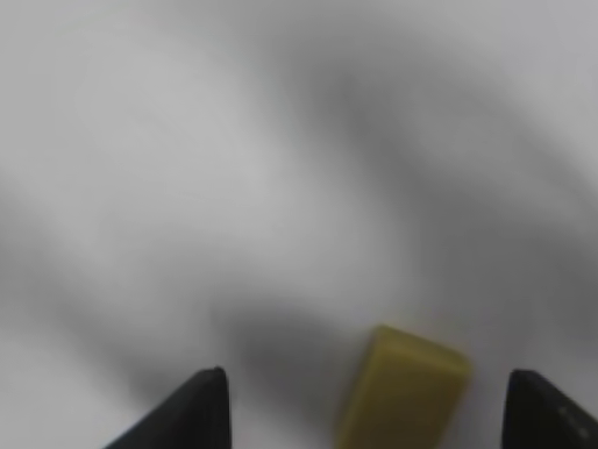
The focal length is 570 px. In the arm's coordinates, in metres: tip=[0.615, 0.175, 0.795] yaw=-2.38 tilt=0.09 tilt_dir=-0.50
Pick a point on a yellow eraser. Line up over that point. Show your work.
Yellow eraser: at (399, 403)
Spot straight below the gripper: (363, 393)
Gap right in the picture ≈ 0.008 m
Gap up in the picture ≈ -0.002 m
Picture right, in the arm's axes = (cos(yaw), sin(yaw)) = (cos(-2.38), sin(-2.38)) = (-0.724, -0.690)
Picture up, in the arm's axes = (-sin(yaw), cos(yaw)) = (0.690, -0.724)
Move = gap right × picture right + gap up × picture up = 0.008 × (-0.724, -0.690) + (-0.002) × (0.690, -0.724) = (-0.007, -0.004) m
New position = tip + move = (0.615, 0.175) + (-0.007, -0.004) = (0.608, 0.171) m
Distance to move = √((-0.007)² + (-0.004)²) = 0.008 m
Lined up already (within 0.02 m)? 0.008 < 0.02, so yes
